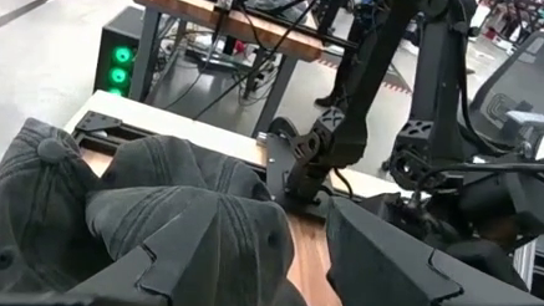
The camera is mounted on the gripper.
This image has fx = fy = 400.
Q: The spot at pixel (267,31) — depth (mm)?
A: approx. 1586 millimeters
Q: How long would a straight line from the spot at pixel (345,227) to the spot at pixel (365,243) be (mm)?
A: approx. 10 millimeters
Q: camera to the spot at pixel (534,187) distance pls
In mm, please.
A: approx. 392 millimeters
